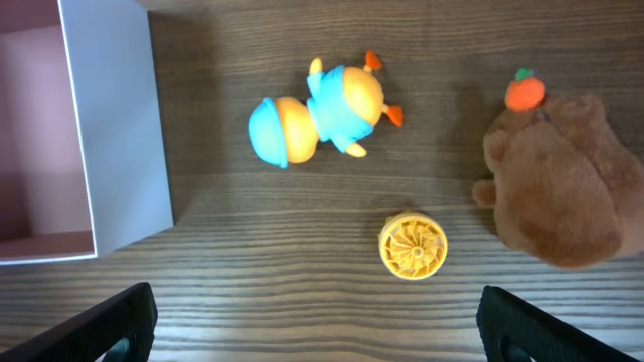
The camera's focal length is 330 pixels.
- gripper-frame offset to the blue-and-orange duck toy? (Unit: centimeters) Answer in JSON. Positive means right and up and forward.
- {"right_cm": 1.3, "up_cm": 1.7, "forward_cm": 15.5}
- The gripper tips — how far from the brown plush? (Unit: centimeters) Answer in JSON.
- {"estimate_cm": 16.5}
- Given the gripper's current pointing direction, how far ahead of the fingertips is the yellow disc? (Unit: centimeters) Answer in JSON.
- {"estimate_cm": 13.6}
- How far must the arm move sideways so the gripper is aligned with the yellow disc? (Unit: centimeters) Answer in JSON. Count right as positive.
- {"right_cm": 7.0}
